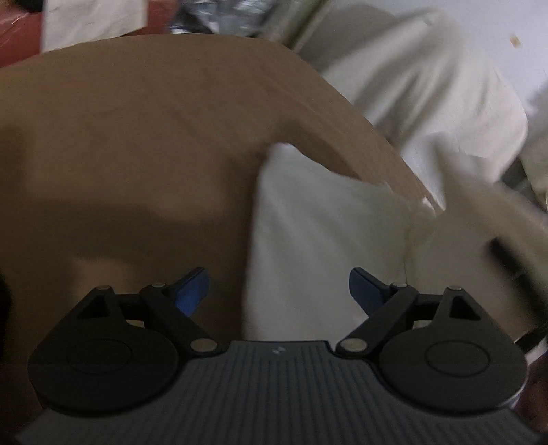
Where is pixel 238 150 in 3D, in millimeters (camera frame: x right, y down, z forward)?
(-45, -81, 288)

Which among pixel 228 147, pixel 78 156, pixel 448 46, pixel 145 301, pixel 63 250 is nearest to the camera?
pixel 145 301

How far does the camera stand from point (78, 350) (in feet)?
0.155

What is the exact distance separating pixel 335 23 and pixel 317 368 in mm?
1451

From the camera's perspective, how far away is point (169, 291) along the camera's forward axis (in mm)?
101

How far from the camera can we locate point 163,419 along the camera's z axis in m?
0.036

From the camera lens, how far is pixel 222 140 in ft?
0.927

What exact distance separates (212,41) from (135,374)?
0.544 meters

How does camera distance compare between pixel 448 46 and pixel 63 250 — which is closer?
pixel 63 250

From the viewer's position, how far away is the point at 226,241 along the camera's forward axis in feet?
0.726

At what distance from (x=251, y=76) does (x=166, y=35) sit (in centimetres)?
18.3

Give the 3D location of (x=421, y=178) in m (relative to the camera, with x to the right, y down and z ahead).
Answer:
(0.563, -0.164, 0.872)

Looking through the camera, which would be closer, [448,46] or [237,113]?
[237,113]

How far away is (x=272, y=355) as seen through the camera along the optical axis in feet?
0.193

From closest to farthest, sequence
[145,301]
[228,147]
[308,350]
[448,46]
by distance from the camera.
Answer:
[308,350]
[145,301]
[228,147]
[448,46]

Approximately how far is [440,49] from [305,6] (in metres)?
0.633

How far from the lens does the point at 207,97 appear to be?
306 millimetres

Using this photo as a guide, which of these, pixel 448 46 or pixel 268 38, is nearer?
pixel 448 46

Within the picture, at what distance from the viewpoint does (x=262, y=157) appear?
0.306 metres

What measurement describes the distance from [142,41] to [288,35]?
0.980 metres

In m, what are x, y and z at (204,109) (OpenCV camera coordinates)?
(-0.091, -0.139, 0.291)

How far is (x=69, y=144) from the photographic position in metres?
0.167

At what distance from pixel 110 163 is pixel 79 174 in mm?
31
